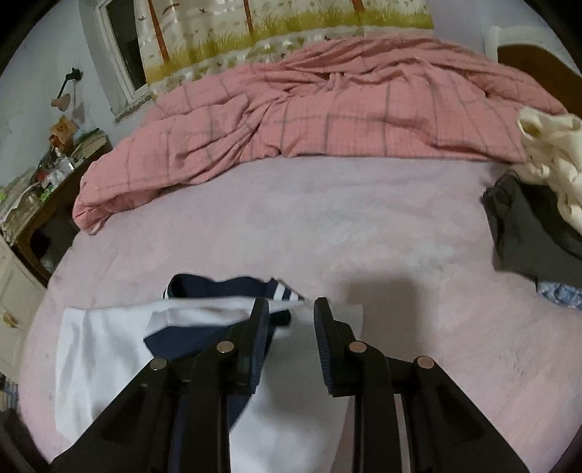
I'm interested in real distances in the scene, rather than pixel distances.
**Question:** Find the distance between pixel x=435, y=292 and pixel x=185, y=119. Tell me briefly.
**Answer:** It's about 23.9in.

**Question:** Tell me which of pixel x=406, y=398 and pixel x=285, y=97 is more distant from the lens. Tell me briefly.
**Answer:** Pixel x=285, y=97 is deeper.

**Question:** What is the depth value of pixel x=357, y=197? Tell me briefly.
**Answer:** About 12.6in from the camera.

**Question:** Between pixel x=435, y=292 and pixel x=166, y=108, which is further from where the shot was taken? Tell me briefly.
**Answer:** I think pixel x=166, y=108.

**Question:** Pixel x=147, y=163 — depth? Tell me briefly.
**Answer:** Pixel x=147, y=163 sits about 17.3in away.

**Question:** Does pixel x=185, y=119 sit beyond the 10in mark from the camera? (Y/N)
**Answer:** Y

